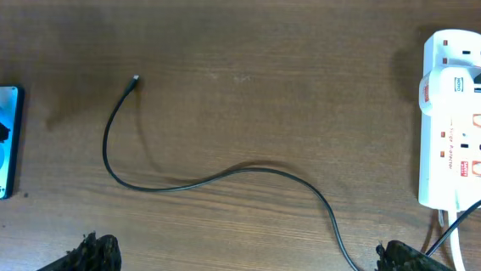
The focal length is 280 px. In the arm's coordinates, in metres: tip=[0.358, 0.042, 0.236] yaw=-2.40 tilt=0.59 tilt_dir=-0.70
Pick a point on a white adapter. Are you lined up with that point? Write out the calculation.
White adapter: pixel (456, 101)
Spot straight below the gripper: (272, 211)
Gap right in the picture ~ 0.191 m
Gap up in the picture ~ 0.114 m
Picture right, in the arm's axes = (cos(yaw), sin(yaw)) = (cos(-2.40), sin(-2.40)) = (-0.737, -0.675)
Picture up, in the arm's axes = (-sin(yaw), cos(yaw)) = (0.675, -0.737)
Move = gap right * picture right + gap up * picture up = 0.191 * (-0.737, -0.675) + 0.114 * (0.675, -0.737) = (-0.064, -0.213) m
Goal = tip + move = (0.358, 0.042) + (-0.064, -0.213) = (0.294, -0.171) m
Distance to move = sqrt((-0.064)**2 + (-0.213)**2) = 0.222 m
Lined up (within 0.02 m)? 0.222 >= 0.02, so no
